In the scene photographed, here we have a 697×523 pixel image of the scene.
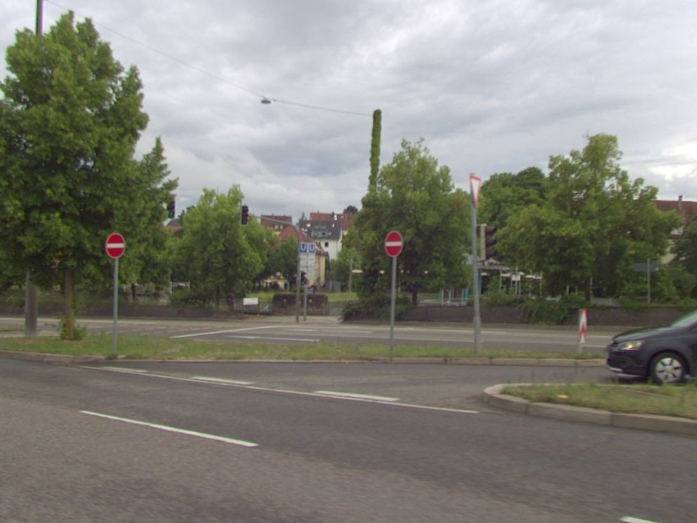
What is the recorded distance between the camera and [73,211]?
64.2ft

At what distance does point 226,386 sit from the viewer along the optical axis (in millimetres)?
11530

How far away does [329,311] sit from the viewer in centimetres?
4717

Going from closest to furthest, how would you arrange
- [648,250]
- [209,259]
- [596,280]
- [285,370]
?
[285,370]
[648,250]
[596,280]
[209,259]

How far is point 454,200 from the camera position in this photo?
35.3 meters

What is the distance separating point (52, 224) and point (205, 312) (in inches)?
1139

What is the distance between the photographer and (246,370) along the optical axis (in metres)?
14.2

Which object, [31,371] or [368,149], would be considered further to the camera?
[368,149]

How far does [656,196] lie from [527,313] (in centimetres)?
734

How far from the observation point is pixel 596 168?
3144 centimetres

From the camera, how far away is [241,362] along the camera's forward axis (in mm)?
15477

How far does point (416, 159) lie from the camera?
3672 centimetres

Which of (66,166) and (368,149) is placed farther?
(368,149)

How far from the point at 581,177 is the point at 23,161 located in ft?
74.9

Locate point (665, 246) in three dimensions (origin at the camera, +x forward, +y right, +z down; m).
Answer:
(31.95, 14.52, -0.67)

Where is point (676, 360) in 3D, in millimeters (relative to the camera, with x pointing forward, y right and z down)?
(11539, 5438, 1613)

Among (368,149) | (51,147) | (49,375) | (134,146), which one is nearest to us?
(49,375)

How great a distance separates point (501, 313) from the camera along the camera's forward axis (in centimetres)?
3264

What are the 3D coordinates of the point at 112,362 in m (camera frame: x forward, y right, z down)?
(15.39, -5.41, 2.25)

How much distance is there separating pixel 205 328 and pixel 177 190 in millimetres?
16228

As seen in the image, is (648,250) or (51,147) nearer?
(51,147)

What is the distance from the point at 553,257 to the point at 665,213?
18.6 ft

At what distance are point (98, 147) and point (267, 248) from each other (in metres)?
28.3
